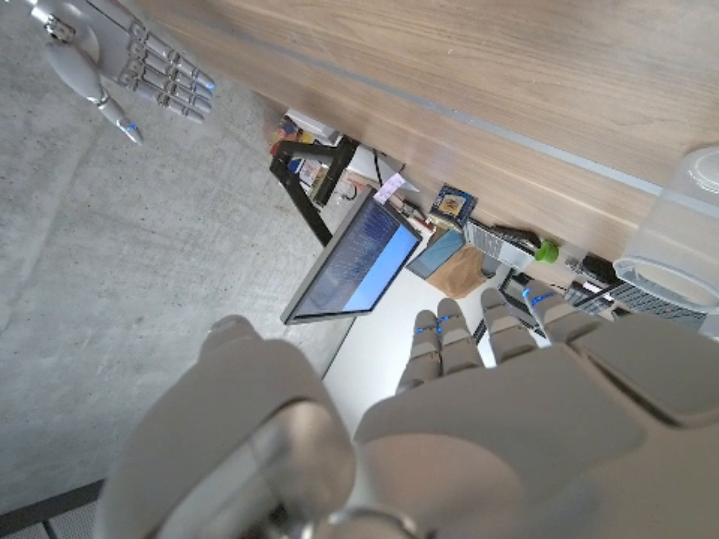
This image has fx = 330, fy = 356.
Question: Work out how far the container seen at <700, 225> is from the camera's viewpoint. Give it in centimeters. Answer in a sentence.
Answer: The container seen at <700, 225> is at a depth of 22.1 centimeters.

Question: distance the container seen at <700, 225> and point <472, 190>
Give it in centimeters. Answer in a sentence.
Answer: As the crow flies, the container seen at <700, 225> to point <472, 190> is 42.8 centimeters.

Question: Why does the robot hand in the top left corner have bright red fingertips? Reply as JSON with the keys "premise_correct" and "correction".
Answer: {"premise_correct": false, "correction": "The coloured marks on that hand's fingertips are blue, not red."}

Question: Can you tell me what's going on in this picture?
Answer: A tilted view past a grey robot hand shows a wood-grain tabletop with a clear plastic container, a second robot hand, and a cluttered desk with a monitor in the background, above a grey concrete-like surface.

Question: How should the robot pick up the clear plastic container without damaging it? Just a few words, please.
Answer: Grip its sides gently, without squeezing.

